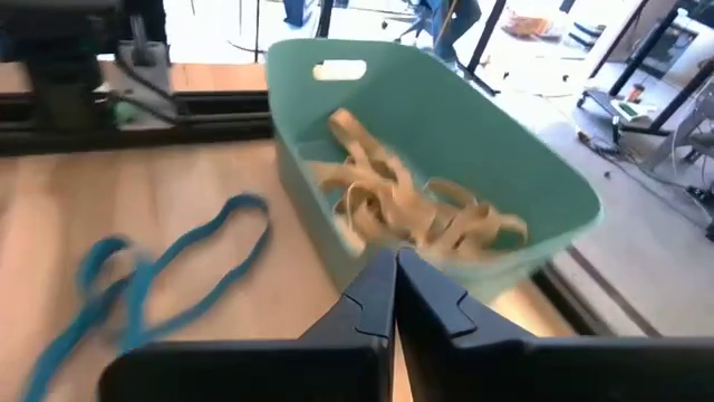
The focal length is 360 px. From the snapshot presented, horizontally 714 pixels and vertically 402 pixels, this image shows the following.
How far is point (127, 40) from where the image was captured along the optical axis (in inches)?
17.37

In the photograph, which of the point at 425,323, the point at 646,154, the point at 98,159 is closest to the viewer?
the point at 425,323

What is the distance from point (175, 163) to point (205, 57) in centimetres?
220.8

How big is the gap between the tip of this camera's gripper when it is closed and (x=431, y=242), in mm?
194

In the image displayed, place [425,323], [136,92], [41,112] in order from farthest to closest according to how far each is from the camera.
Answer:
[136,92], [41,112], [425,323]

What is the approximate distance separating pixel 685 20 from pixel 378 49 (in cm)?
353.7

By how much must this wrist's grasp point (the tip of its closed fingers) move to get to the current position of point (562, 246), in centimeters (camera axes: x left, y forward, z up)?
(-10.8, 10.6, -0.8)

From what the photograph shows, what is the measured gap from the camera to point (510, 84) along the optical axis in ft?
10.23

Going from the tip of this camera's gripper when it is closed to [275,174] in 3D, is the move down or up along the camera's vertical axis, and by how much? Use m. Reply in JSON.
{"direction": "up", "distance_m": 0.046}

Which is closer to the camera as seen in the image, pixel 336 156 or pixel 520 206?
pixel 520 206

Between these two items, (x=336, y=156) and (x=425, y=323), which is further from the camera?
(x=336, y=156)

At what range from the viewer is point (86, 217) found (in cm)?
28.8

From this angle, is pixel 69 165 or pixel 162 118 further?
pixel 162 118

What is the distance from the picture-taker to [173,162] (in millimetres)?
354

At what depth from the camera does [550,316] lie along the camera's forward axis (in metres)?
0.32

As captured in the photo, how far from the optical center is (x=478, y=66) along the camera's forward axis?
3239mm

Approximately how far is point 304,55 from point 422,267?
1.017ft

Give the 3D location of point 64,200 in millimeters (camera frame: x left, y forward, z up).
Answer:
(247, 295, 0)

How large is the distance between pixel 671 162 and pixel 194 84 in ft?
10.91

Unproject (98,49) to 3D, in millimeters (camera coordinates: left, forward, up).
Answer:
(224, 302, 128)

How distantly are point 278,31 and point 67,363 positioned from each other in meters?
2.81

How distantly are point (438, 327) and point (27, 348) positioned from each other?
271mm

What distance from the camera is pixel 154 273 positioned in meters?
0.26

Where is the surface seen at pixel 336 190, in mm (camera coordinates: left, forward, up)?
(26, 342, 10)

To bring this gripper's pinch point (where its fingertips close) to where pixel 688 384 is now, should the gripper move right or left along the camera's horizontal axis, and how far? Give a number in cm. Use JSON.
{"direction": "right", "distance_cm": 2.1}

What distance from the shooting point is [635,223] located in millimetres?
2029

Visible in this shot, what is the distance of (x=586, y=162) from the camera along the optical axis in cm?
243.1
